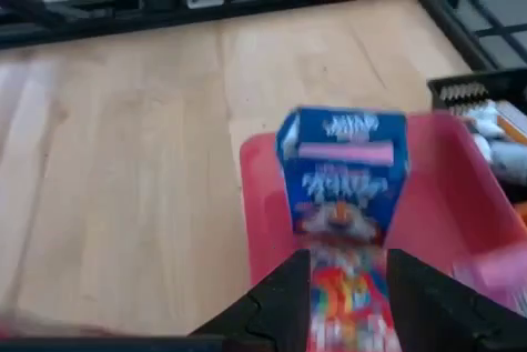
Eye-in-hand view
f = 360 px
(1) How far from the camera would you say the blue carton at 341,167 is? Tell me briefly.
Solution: 0.210m from the camera.
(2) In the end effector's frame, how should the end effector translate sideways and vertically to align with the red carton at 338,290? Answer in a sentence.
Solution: Shift 0.005m right and 0.069m down.
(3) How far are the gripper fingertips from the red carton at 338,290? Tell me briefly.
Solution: 0.111m away.
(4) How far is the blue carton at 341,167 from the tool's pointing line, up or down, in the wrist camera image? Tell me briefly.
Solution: 0.001m up in the tool frame.
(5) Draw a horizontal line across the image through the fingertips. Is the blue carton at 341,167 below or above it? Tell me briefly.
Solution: The blue carton at 341,167 appears above the fingertips in the image.
